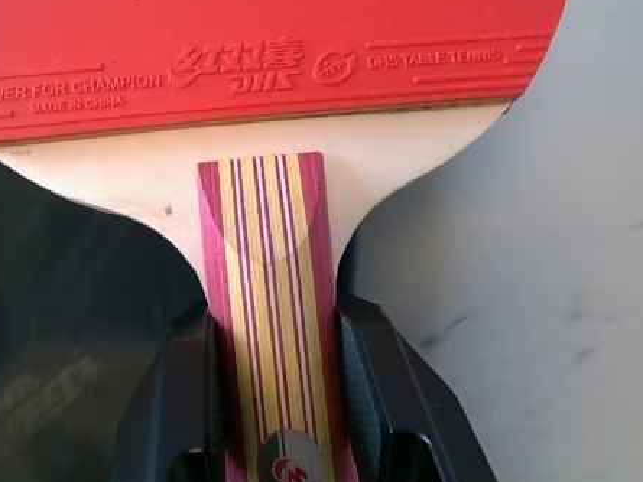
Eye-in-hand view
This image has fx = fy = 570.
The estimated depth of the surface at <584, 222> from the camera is 19.5 centimetres.
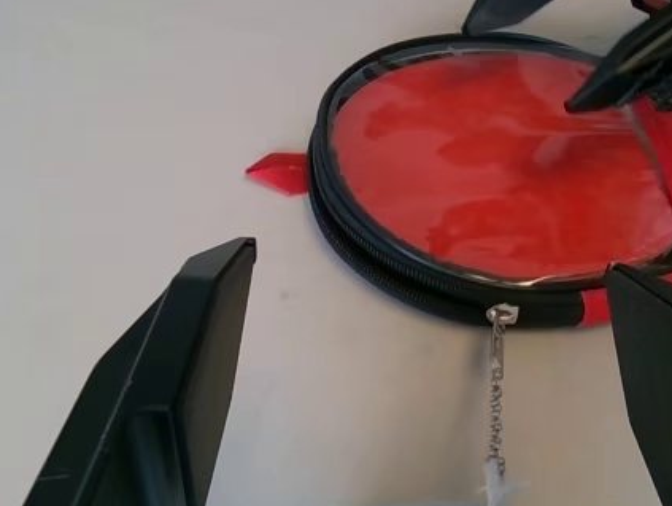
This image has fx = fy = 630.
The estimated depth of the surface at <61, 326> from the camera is 24.1 centimetres.
